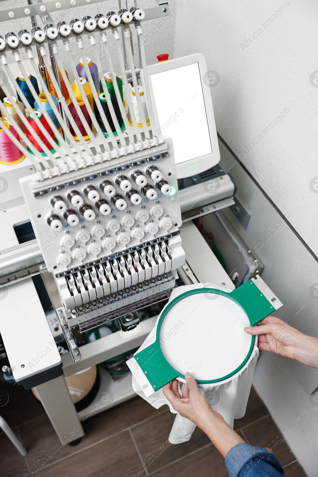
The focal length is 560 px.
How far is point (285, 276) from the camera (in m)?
1.39
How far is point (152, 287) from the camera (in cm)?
123.7
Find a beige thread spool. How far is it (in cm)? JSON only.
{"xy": [137, 109], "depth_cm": 131.3}
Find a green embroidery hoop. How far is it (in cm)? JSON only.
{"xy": [154, 355], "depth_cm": 111.1}
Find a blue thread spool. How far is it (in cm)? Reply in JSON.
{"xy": [26, 88], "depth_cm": 126.7}
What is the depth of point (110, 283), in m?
1.15
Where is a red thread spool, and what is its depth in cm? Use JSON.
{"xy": [38, 132], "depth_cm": 125.7}
